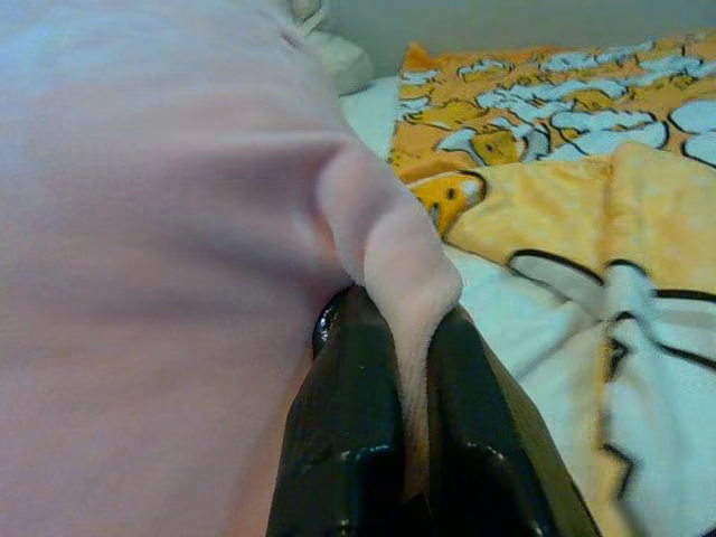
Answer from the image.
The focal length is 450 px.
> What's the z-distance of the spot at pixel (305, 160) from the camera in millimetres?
97
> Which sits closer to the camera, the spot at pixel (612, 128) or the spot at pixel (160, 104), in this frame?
spot at pixel (160, 104)
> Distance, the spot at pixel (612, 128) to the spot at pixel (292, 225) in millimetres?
669
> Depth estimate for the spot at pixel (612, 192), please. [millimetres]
364
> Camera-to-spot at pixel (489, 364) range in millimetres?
65
